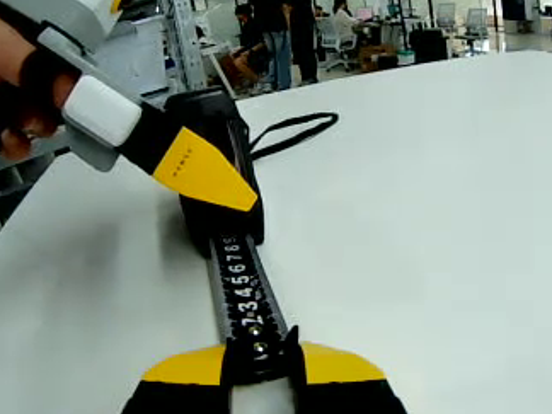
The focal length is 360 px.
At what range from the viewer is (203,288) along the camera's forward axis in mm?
177

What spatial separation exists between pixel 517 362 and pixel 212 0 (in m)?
6.18

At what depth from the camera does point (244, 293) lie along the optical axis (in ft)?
0.48

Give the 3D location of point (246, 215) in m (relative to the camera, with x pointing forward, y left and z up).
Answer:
(0.183, 0.015, -0.004)

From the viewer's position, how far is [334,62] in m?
4.61

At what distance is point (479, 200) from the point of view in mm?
200

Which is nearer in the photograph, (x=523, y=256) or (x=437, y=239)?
(x=523, y=256)

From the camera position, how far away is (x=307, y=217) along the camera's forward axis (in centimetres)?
22.2

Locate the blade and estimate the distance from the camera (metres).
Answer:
(241, 285), 0.153 metres

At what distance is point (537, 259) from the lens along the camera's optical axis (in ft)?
0.47

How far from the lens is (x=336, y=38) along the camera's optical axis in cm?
453.0

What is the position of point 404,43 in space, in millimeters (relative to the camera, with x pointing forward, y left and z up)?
(4224, -1740, 2148)

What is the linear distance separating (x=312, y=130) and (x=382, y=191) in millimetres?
142

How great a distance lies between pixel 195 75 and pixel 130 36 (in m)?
0.30

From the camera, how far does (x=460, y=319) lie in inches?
5.04

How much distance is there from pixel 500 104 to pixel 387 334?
361mm

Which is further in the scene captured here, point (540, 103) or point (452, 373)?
point (540, 103)

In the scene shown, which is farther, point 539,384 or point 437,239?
point 437,239
